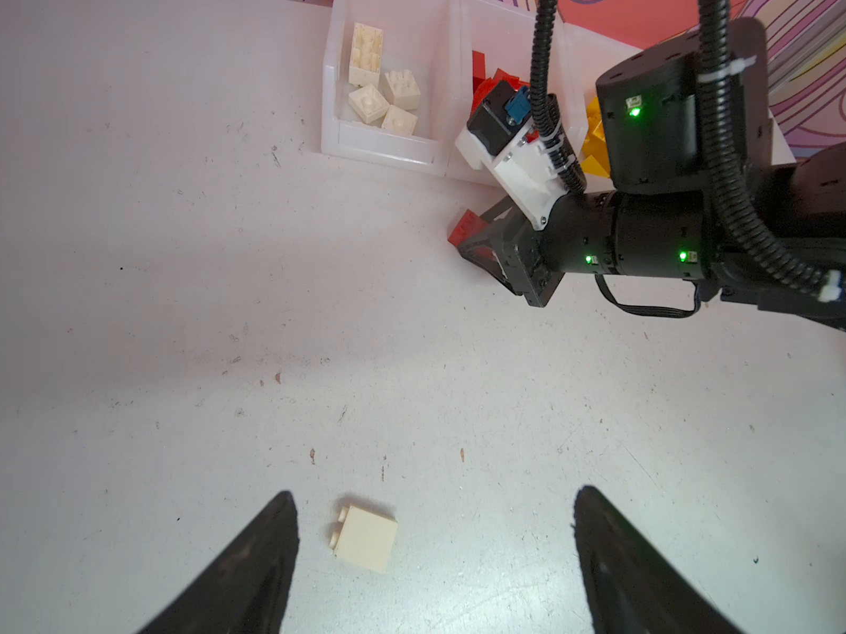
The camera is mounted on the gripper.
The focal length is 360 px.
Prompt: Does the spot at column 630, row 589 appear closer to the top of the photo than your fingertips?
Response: No.

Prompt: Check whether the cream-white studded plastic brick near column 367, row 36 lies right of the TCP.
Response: No.

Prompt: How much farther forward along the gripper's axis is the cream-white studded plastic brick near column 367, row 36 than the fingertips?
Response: 41.1 cm.

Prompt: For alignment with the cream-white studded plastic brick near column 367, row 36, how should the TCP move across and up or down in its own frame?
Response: 6.9 cm left, 16.5 cm up.

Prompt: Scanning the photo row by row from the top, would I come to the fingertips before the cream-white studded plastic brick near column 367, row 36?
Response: No.

